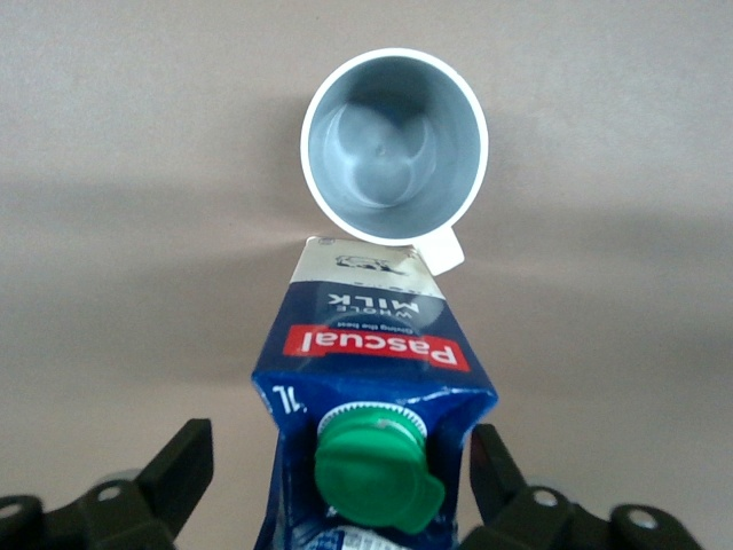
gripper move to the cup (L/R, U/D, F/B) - 1 in to the right, 6 in up, 5 in forward
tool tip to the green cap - 2 in
